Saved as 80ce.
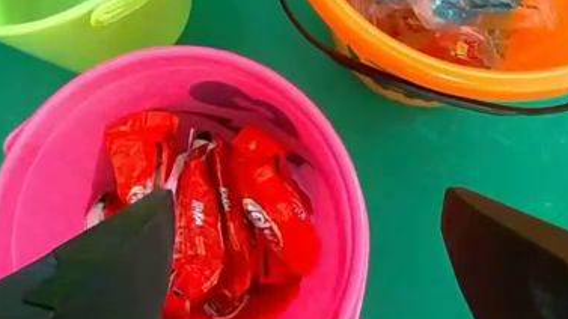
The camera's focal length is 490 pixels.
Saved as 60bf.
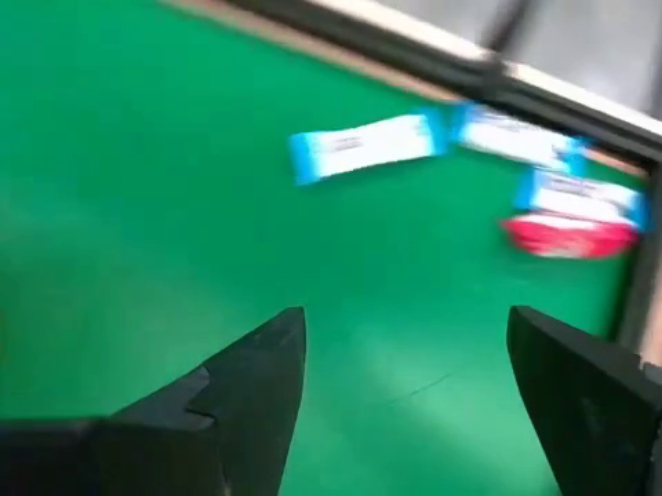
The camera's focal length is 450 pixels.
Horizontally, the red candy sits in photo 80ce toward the left.
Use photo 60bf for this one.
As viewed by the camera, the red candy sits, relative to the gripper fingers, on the right.
